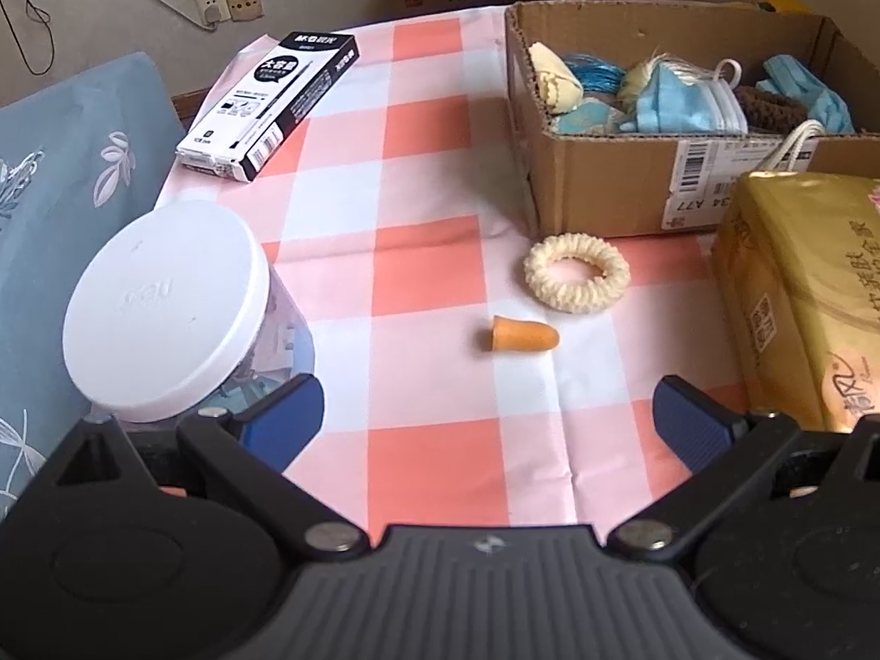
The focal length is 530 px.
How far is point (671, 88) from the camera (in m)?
0.247
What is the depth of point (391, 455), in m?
0.206
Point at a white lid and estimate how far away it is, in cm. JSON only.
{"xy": [167, 310], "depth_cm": 17.3}
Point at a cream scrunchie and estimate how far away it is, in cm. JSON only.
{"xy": [576, 272], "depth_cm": 25.3}
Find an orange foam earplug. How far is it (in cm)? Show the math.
Pixel: (519, 336)
Opposite edges: (489, 333), (559, 344)
Apparent size = √((559 - 489)² + (344 - 333)²) = 71 px
Real size ≈ 3.1 cm
Depth = focal length × real size / apparent size = 530 × 3.1 / 71 = 23.1 cm
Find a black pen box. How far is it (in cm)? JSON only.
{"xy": [271, 104], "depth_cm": 33.7}
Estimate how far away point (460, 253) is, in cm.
27.0
